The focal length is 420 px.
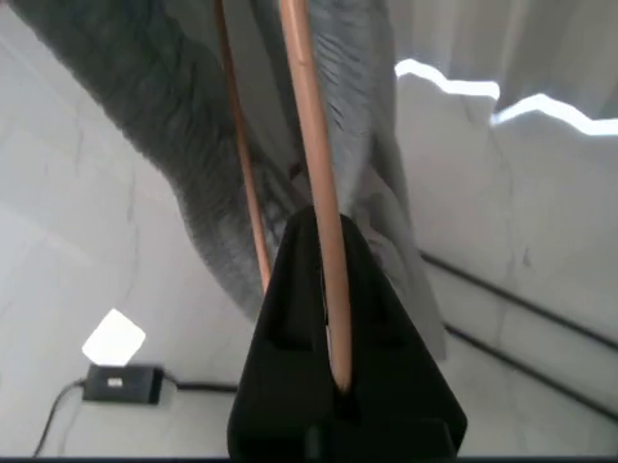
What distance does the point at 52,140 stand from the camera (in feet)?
5.27

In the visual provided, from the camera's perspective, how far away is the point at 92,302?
4.120ft

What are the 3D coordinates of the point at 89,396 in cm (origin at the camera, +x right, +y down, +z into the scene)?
(-60.4, 45.7, 110.9)

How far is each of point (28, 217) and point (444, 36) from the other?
1.52 meters

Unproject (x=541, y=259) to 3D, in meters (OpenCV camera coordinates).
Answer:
(0.589, 0.070, 1.087)

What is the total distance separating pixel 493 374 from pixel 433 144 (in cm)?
67.3

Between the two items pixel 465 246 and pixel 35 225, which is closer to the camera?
pixel 465 246

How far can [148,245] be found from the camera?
4.323 ft

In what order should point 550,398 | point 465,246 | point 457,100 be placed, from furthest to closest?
point 457,100 > point 465,246 > point 550,398

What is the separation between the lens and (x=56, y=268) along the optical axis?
4.357 ft

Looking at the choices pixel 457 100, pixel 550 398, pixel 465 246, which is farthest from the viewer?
pixel 457 100

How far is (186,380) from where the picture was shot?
111.6 centimetres

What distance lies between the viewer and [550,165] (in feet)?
3.92

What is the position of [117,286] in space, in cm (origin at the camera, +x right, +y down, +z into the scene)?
(-59.7, 17.1, 127.0)

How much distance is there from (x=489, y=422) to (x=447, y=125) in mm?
841

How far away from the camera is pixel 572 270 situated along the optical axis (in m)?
1.06

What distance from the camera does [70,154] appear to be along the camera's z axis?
1553 mm

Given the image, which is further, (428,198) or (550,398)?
(428,198)

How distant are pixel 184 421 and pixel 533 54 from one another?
4.369 ft

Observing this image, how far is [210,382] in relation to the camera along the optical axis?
110.2cm

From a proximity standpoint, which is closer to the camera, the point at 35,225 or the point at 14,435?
the point at 14,435

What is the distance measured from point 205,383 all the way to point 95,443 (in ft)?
1.08

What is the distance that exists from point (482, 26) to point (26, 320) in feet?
5.27
